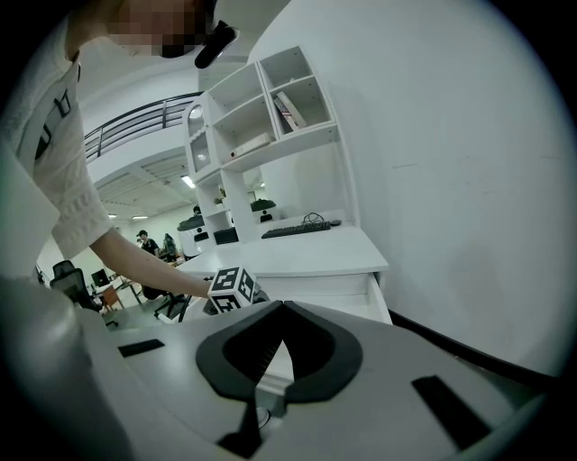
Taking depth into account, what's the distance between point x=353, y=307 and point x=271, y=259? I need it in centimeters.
31.5 centimetres
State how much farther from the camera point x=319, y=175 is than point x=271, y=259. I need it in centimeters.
56.3 centimetres
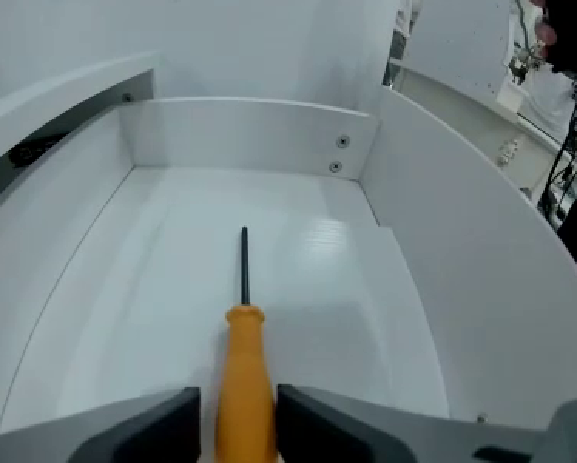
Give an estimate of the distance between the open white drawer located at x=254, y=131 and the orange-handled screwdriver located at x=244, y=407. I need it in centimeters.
26.0 centimetres
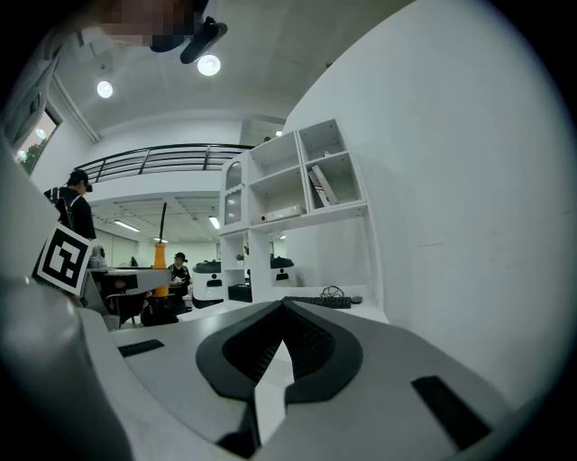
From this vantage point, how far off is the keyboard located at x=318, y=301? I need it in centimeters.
73.7 centimetres
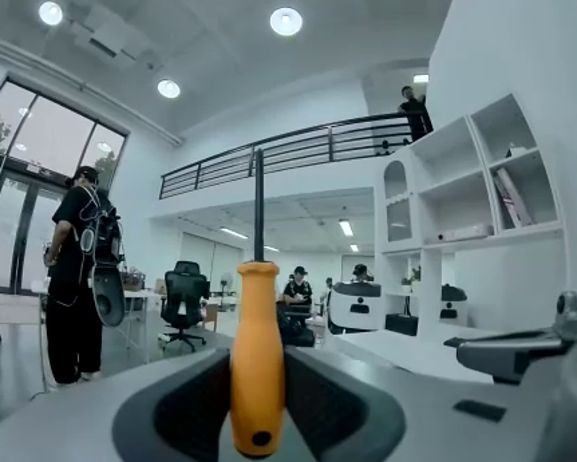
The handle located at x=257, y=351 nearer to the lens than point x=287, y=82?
Yes
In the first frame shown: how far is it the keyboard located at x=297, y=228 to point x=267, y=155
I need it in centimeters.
48.1 centimetres
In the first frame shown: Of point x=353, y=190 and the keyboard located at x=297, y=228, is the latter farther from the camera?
Yes
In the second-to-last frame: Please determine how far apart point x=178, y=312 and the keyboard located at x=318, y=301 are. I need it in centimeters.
171.3 centimetres
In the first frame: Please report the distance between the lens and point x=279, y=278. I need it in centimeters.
42.3 centimetres
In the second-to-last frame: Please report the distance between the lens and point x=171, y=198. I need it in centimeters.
237.1 centimetres
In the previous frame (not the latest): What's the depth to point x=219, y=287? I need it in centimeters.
132.0 centimetres
